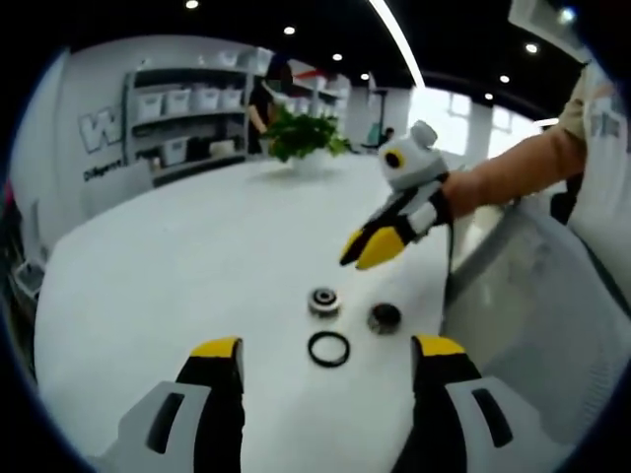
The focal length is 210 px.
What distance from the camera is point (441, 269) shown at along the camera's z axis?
13.54 inches

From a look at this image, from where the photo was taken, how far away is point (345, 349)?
0.21 m

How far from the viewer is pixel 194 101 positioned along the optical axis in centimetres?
143.5

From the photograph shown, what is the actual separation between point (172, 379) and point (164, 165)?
2.33 meters

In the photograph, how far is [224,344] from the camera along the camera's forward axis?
9.2 centimetres

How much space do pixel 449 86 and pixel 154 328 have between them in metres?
5.69

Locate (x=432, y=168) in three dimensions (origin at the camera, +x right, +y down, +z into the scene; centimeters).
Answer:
(12.5, -8.4, 20.6)

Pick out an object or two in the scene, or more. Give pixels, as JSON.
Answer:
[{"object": "ring", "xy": [329, 347]}]

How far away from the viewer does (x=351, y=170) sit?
104.0cm

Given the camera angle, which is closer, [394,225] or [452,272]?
[394,225]

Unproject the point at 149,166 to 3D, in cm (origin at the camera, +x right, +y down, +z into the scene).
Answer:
(-166.4, -73.3, 140.0)

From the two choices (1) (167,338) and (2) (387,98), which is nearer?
(1) (167,338)

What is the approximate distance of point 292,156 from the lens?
834 mm

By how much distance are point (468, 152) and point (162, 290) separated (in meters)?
5.33

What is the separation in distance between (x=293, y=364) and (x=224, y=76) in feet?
9.06

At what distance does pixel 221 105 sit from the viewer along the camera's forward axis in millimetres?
1700

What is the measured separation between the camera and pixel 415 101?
3.73m
